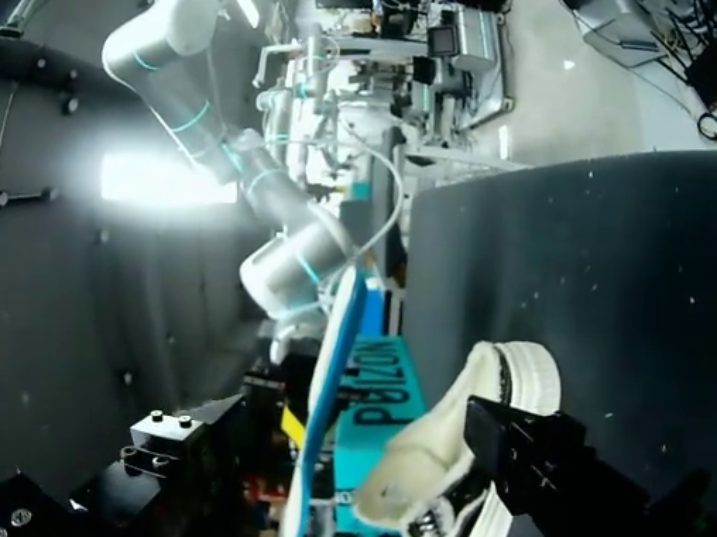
Is the insole @ x=326, y=403 located more distant from the camera compared to the spot at pixel x=524, y=188? Answer yes or no.
Answer: no
Is the shoe @ x=462, y=475 less than 0.069 m out from the lens? Answer yes or no.
Answer: no
the depth at the spot at pixel x=213, y=276, in m?
Answer: 4.26 m or so.
Estimate the distance from the camera to the spot at pixel x=421, y=138. (Unit: m)
Answer: Depth: 3.02 m.
Depth of the spot at pixel x=596, y=176 from the viewer, in m?
Answer: That's 0.13 m.
what is distance of the spot at pixel x=137, y=121 to the camera
(Unit: m)
Answer: About 2.13 m from the camera.
